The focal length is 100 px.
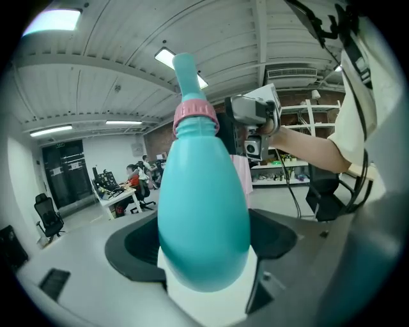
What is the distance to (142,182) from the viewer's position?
193.2 cm
